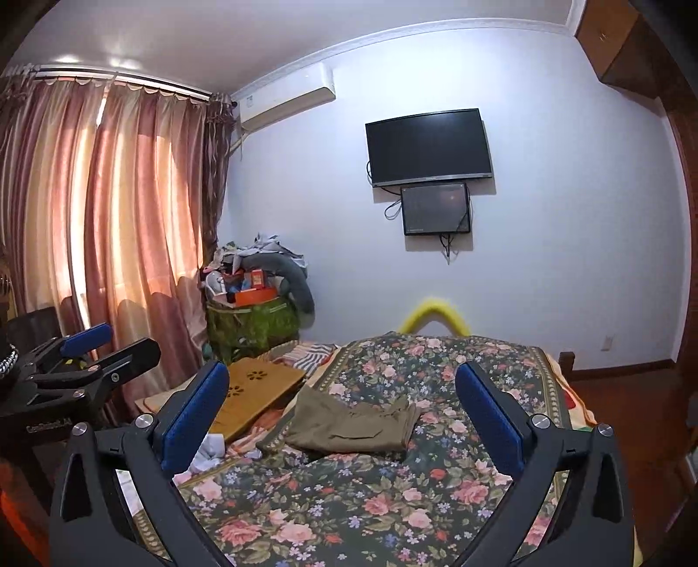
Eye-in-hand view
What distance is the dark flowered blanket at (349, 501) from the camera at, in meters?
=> 0.326
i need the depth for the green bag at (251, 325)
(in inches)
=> 66.1
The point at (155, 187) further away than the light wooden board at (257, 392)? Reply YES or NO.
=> YES
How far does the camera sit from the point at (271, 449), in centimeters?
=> 53.2
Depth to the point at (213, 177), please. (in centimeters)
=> 196.0
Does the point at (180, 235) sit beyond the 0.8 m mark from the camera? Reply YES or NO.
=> YES
